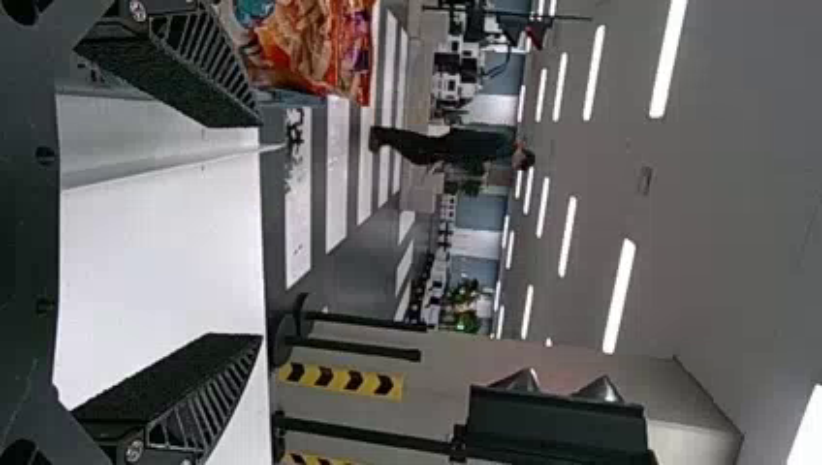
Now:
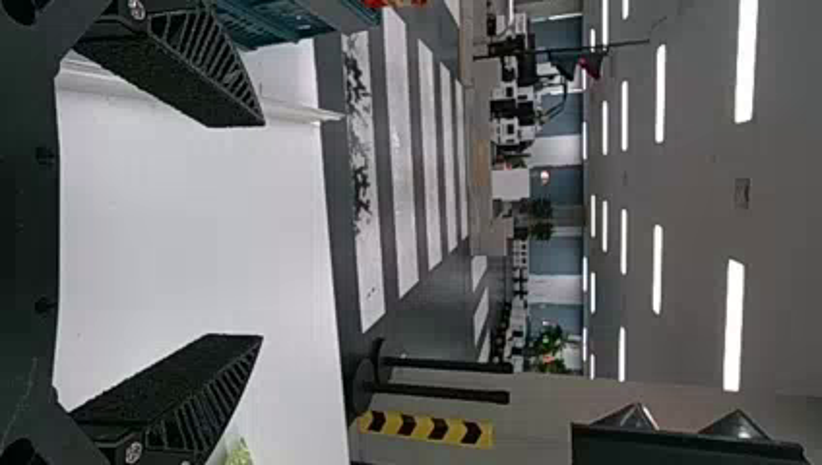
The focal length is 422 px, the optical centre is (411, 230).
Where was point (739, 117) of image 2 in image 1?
[653, 111]
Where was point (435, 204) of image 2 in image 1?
[369, 159]
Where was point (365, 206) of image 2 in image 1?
[297, 163]
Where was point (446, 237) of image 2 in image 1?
[377, 192]
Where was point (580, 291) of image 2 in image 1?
[499, 247]
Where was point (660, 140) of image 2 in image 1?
[587, 117]
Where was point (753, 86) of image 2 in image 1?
[669, 85]
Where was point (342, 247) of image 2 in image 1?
[272, 205]
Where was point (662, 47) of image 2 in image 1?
[601, 27]
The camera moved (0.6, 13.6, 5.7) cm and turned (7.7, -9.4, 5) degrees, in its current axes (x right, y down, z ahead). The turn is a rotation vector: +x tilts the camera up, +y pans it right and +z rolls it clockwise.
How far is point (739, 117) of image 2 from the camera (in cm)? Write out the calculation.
Same point in image 1: (653, 111)
Lens distortion: small
With the camera's turn undone = (653, 111) rotated by (-7.7, 9.4, -5) degrees = (734, 135)
Parallax in y = 135 - 117 = 18 px
Pixels from centre = 135 - 230 = -95 px
Depth = (focal length * move down - pixels from centre * move ahead) / parallax = (422 * 13.6 - (-95) * 5.7) / 18 = (5739.2 - (-541.5)) / 18 = 6280.7 / 18 = 348.9 cm
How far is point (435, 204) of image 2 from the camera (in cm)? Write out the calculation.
Same point in image 1: (369, 159)
Lens distortion: small
With the camera's turn undone = (369, 159) rotated by (-7.7, 9.4, -5) degrees = (435, 217)
Parallax in y = 217 - 204 = 13 px
Pixels from centre = 217 - 230 = -13 px
Depth = (focal length * move down - pixels from centre * move ahead) / parallax = (422 * 13.6 - (-13) * 5.7) / 13 = (5739.2 - (-74.1)) / 13 = 5813.3 / 13 = 447.2 cm
